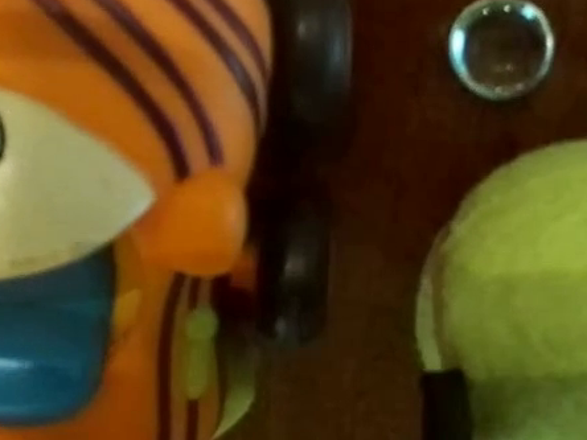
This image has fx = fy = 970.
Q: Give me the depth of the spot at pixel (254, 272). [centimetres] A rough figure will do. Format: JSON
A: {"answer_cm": 18}
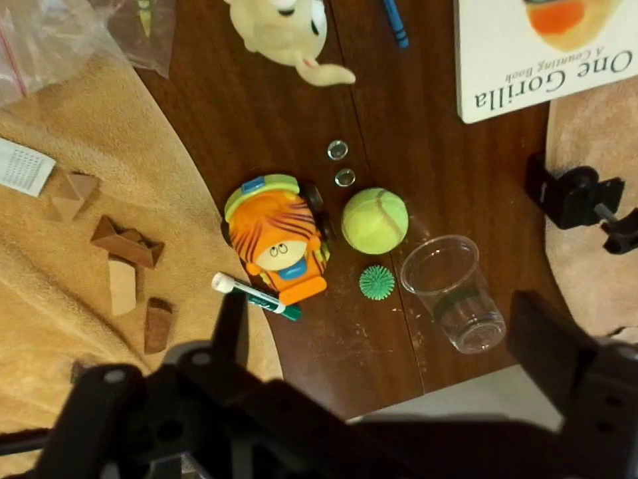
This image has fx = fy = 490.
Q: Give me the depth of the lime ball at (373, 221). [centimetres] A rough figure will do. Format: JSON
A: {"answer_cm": 44}
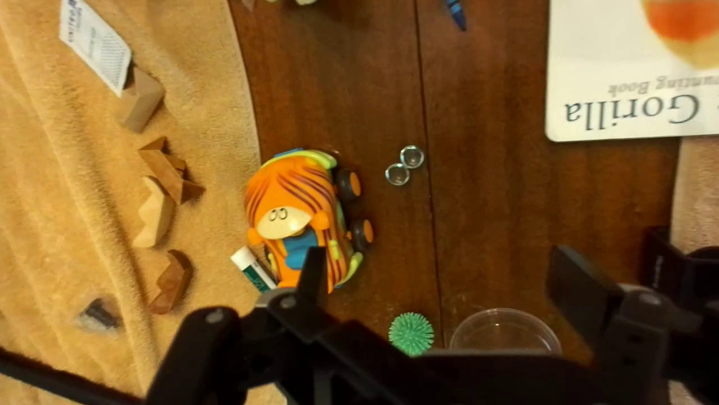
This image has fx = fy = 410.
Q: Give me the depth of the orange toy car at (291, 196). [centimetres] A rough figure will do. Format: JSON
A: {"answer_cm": 31}
